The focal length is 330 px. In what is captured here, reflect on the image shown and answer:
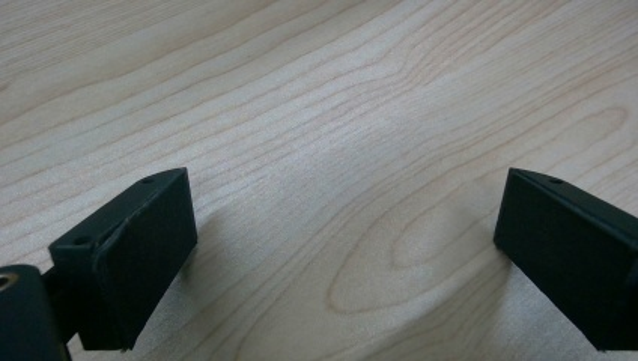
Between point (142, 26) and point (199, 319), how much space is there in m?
0.118

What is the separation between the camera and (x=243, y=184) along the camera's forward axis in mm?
105

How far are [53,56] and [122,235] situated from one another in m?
0.109

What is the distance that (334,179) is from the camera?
10.7 cm

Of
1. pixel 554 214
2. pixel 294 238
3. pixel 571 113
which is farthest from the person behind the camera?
pixel 571 113

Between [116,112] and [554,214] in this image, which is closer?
[554,214]

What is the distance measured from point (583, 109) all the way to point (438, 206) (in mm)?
74

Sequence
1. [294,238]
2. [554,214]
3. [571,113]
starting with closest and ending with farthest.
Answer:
[554,214] < [294,238] < [571,113]

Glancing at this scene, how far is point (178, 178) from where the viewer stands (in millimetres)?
79

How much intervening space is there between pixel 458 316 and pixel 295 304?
0.149 ft

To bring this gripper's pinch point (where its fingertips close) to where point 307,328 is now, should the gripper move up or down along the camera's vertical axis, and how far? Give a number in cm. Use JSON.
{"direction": "down", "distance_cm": 3.4}

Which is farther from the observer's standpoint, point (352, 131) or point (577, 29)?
point (577, 29)

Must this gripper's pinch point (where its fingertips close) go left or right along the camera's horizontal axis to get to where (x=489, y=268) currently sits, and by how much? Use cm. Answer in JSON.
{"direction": "right", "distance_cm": 4.0}

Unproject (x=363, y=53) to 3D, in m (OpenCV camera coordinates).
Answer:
(0.018, -0.051, 0.131)

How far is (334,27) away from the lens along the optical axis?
0.447 ft

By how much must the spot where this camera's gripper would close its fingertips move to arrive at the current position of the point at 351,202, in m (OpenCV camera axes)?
(0.000, 0.000, -0.009)

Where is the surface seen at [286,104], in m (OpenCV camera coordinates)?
(-0.011, -0.028, 0.119)

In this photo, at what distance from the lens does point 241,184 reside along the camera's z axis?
105 millimetres

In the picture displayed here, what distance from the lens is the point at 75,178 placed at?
0.104 m

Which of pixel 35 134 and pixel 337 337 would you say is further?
pixel 35 134

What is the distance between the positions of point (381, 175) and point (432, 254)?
0.097 ft

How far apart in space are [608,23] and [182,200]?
18.9 centimetres

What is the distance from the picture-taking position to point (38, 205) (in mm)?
100

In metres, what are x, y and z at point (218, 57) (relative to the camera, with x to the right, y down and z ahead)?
(-0.039, -0.048, 0.127)

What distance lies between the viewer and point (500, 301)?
0.092 metres

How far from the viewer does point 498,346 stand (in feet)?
0.286

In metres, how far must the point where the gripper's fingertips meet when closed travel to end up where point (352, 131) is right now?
0.024
